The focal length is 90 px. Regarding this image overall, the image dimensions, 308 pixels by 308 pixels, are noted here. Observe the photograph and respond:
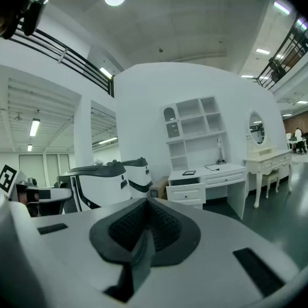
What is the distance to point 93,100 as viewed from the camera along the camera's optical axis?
1471mm

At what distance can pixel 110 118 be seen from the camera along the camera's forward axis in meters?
2.713

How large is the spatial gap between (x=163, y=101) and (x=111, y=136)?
3265 mm

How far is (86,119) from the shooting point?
4.190 feet

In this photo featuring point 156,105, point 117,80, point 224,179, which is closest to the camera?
point 224,179

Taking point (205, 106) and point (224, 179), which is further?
point (205, 106)

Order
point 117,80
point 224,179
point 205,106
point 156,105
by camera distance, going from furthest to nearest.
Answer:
1. point 117,80
2. point 156,105
3. point 205,106
4. point 224,179

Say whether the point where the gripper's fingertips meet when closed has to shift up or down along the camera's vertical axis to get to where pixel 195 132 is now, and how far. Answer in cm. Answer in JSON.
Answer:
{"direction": "up", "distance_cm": 44.7}

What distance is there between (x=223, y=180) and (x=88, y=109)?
2348 mm

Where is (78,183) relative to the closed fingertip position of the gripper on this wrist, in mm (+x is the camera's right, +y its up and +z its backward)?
(-564, -181, -445)

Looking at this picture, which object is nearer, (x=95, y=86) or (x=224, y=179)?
(x=224, y=179)

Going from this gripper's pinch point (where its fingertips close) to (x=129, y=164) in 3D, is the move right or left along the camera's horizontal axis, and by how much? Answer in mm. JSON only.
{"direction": "left", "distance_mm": 346}

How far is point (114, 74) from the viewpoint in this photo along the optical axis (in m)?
2.324

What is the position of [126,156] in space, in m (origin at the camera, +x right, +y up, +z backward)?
(-0.622, -0.062, -2.003)

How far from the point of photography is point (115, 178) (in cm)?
72.4

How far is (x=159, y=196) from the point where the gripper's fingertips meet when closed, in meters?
1.084

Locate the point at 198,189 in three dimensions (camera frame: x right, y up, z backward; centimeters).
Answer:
(43.2, -34.1, -81.2)

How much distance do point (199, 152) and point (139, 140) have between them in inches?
47.09

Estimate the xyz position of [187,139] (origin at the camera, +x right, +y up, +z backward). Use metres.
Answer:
(0.529, 0.232, -1.389)

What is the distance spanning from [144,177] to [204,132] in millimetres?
1271

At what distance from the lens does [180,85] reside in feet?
5.208

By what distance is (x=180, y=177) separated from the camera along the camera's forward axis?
110.6 cm

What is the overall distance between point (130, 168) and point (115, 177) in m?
0.524

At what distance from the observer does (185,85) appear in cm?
155.6

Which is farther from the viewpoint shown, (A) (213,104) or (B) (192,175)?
(A) (213,104)

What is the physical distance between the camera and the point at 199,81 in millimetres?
1467

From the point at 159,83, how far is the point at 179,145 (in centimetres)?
144.7
